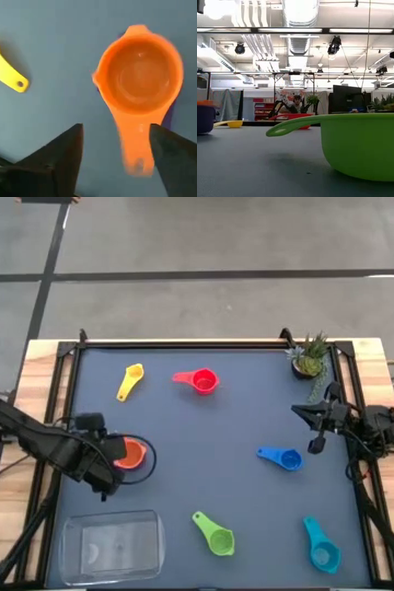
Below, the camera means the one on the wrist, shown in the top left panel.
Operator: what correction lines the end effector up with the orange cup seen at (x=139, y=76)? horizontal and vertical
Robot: 0.038 meters right and 0.007 meters up
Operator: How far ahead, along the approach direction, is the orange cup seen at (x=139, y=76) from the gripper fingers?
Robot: 0.120 meters
